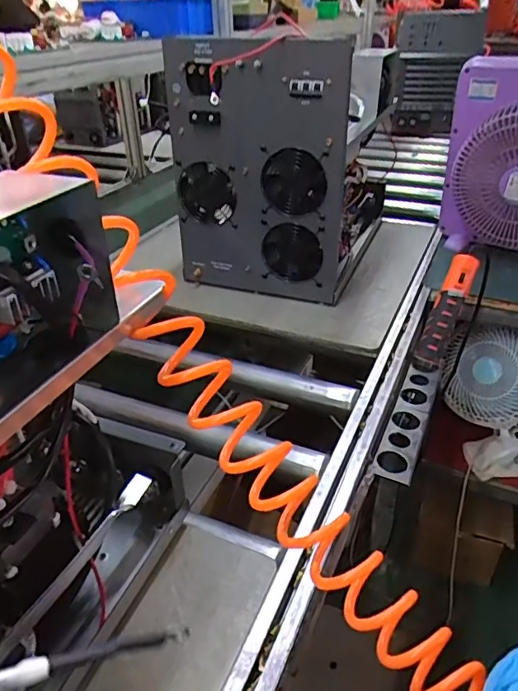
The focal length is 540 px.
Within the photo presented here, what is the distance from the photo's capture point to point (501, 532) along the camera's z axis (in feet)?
3.904

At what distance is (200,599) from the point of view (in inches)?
20.18

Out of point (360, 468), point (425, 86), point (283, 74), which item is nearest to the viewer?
point (360, 468)

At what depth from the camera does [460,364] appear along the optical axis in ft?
3.413

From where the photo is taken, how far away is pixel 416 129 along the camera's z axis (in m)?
1.818

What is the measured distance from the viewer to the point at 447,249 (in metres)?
1.114

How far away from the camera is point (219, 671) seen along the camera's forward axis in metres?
0.462

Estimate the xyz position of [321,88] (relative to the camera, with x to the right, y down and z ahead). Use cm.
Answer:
(8.8, -36.2, 75.6)

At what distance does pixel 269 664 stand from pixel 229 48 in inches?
30.29

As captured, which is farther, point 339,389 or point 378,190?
point 378,190

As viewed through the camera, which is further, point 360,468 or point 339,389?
point 339,389

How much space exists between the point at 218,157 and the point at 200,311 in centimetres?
26.5

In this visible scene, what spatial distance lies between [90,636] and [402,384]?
21.52 inches

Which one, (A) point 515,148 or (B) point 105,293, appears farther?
(A) point 515,148

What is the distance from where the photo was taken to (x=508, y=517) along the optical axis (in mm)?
1161

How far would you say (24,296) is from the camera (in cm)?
32.6

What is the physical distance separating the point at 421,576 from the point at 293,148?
1044mm

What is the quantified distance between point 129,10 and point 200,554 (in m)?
1.154

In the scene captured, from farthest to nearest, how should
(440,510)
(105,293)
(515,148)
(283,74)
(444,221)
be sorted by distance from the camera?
(440,510) → (444,221) → (515,148) → (283,74) → (105,293)

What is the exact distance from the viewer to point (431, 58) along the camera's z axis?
1.646 metres

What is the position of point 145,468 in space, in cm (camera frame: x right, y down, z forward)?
(-12.2, 13.3, 57.7)

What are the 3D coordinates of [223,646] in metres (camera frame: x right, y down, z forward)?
(-0.031, 0.267, 0.476)

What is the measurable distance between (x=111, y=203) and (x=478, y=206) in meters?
1.066
